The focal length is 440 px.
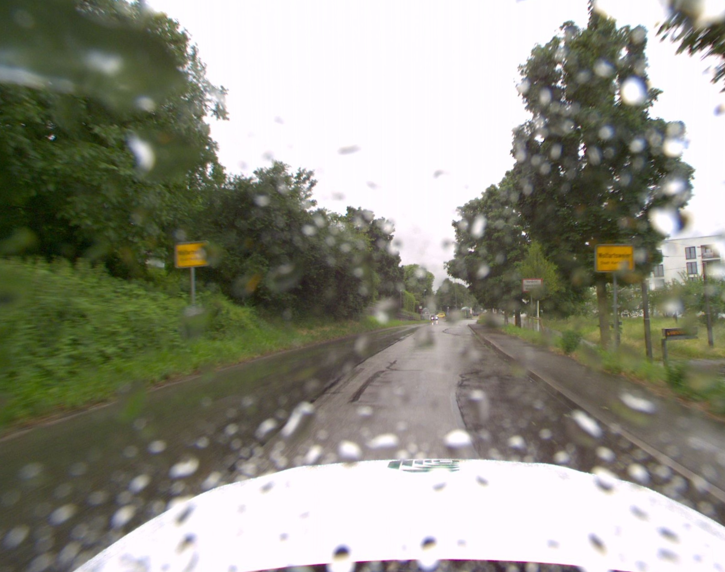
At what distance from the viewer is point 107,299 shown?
33.2 ft

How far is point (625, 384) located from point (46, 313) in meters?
9.45

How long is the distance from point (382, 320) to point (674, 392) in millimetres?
35626

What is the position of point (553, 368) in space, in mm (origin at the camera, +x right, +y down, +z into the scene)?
(3846, 1638, 8328)

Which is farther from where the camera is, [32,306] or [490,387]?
[32,306]

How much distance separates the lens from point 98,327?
29.0 ft

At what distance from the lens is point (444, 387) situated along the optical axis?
7.31m

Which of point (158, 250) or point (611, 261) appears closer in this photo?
point (611, 261)

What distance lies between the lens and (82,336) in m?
8.18

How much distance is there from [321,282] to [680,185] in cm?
1530

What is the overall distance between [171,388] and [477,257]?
81.5 ft

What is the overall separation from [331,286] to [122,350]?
1612cm

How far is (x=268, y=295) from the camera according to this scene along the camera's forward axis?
1968 centimetres

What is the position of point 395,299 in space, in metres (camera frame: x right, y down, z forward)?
(6.34, 2.46, 79.38)

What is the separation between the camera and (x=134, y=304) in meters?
10.2

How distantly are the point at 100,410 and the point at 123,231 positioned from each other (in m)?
7.76

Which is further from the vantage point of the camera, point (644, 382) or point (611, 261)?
point (611, 261)

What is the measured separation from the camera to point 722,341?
107 feet

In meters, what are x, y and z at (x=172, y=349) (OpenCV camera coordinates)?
(-4.01, 1.36, 10.02)

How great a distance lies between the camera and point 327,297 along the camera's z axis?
23.8m

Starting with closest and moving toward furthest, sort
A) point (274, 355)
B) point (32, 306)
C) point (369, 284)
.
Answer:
point (32, 306), point (274, 355), point (369, 284)

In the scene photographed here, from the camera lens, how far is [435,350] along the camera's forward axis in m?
13.3

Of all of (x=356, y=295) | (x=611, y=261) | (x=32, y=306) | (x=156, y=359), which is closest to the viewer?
(x=32, y=306)
